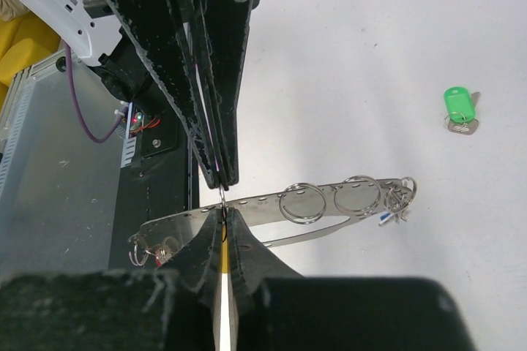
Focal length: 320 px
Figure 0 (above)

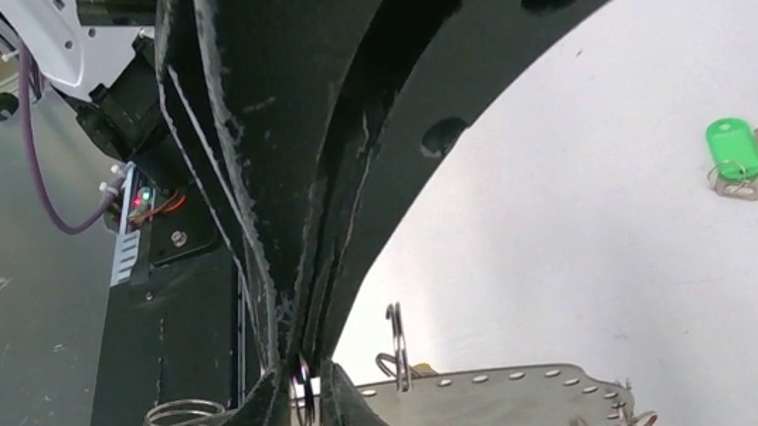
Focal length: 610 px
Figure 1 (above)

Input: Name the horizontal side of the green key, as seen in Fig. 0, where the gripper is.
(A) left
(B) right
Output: A
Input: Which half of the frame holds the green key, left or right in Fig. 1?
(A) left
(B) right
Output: B
